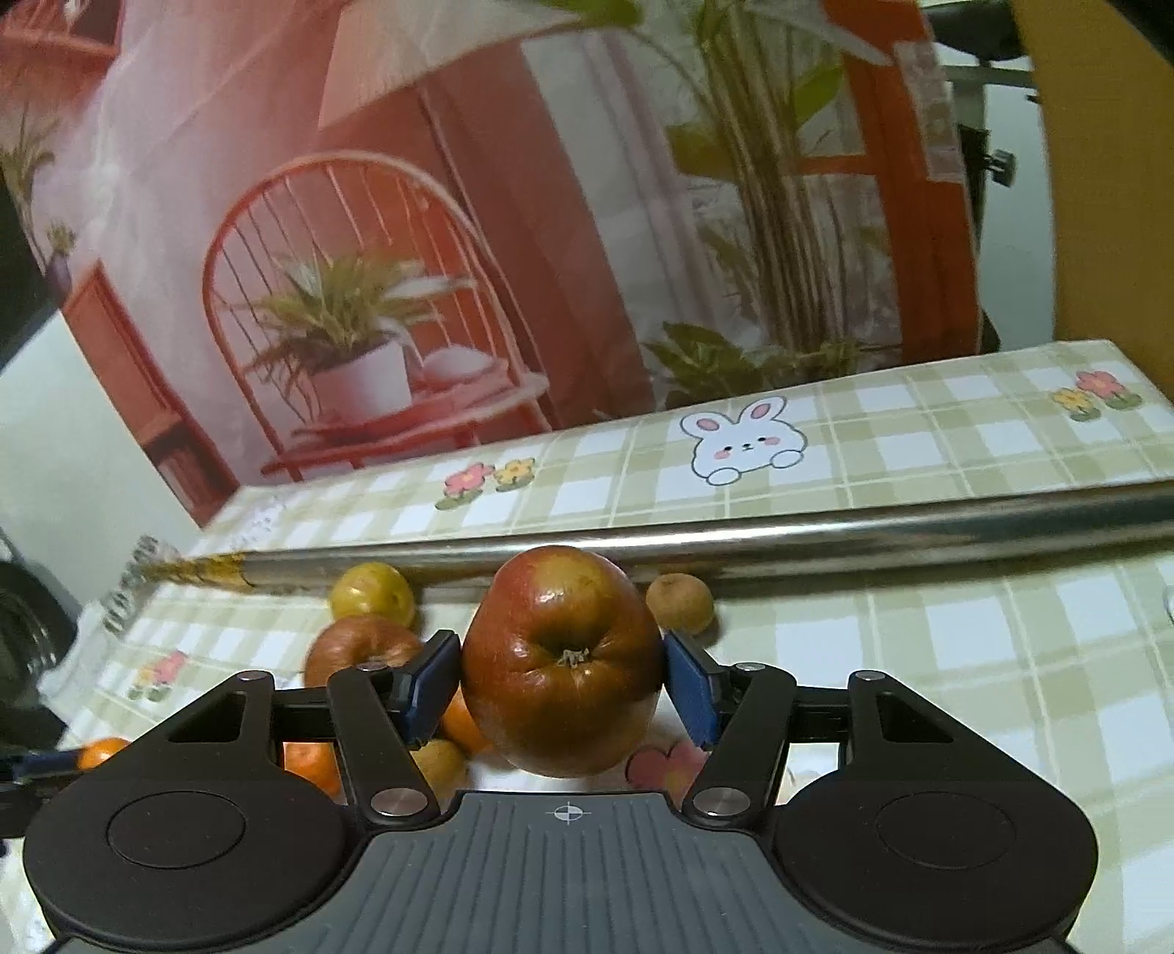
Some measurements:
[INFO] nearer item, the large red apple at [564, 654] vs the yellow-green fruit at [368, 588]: the large red apple
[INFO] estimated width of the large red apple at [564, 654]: 2.0 in
